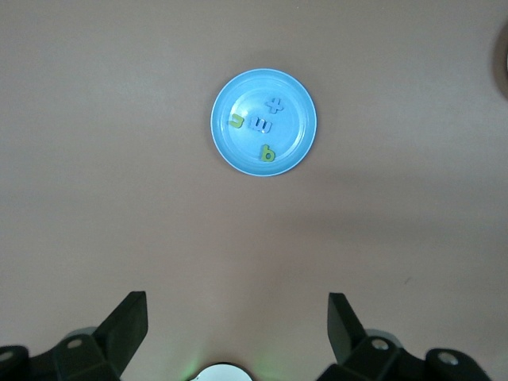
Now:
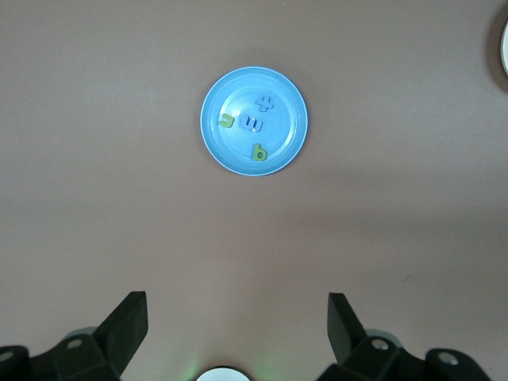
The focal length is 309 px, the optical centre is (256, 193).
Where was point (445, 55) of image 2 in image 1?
[453, 63]
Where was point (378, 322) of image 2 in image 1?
[378, 322]
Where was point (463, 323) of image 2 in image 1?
[461, 326]
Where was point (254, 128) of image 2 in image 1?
[263, 130]
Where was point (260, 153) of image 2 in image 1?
[268, 154]
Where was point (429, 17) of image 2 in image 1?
[438, 25]
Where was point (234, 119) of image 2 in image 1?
[244, 120]
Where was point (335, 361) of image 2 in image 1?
on the gripper
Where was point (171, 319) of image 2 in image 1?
[174, 315]
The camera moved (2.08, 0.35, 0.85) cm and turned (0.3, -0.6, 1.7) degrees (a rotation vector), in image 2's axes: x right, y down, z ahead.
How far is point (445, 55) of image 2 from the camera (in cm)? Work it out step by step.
Same point in image 1: (453, 63)
Lens distortion: small
Without the rotation = (453, 63) rotated by (-0.3, 0.6, -1.7) degrees = (453, 58)
Disparity in x = 453 - 445 = 8 px, too small to triangulate
Depth by eye ≈ 57.0 cm
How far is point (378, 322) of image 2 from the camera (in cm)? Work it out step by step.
Same point in image 1: (378, 322)
Lens distortion: small
Without the rotation = (378, 322) rotated by (-0.3, 0.6, -1.7) degrees = (386, 321)
Disparity in x = 386 - 378 = 8 px, too small to triangulate
Depth by eye ≈ 68.1 cm
